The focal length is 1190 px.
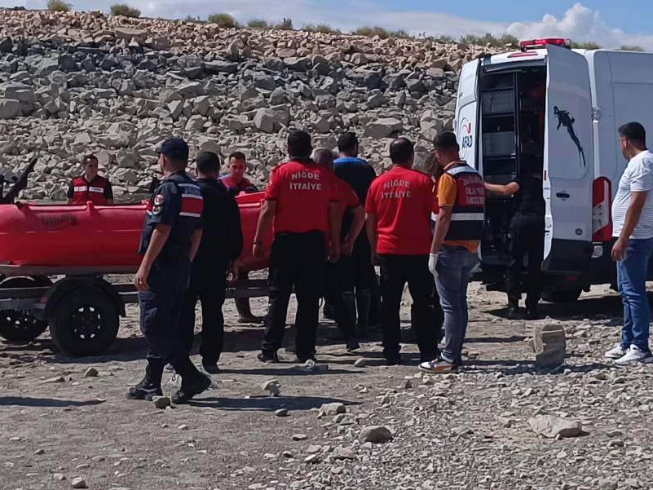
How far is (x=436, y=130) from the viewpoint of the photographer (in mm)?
27687

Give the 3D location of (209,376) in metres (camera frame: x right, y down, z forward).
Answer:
(-0.91, 1.02, 9.24)

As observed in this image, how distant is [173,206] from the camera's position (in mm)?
7811

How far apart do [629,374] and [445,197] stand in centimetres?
187

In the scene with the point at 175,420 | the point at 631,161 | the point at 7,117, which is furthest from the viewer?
the point at 7,117

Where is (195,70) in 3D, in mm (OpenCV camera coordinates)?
(-3646, -4846, 33042)

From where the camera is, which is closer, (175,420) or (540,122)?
(175,420)

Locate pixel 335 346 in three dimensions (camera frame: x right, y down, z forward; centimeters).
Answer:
(8, 93, 1099)

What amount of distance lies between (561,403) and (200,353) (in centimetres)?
308

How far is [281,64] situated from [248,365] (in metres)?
24.4

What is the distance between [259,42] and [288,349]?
89.9 feet

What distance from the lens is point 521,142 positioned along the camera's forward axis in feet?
40.7

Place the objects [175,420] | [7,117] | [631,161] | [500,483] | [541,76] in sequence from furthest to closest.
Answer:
[7,117]
[541,76]
[631,161]
[175,420]
[500,483]

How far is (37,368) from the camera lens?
32.6 feet

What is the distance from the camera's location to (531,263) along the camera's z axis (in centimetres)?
1204

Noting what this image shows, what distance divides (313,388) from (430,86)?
24.2m

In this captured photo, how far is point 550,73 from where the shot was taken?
11.5 metres

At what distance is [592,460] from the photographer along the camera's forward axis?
20.5 ft

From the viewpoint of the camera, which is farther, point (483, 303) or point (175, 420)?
point (483, 303)

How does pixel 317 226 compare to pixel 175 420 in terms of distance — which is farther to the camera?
pixel 317 226

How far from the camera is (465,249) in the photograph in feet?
29.3

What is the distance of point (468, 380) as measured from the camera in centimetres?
877

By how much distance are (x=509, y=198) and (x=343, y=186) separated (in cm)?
276
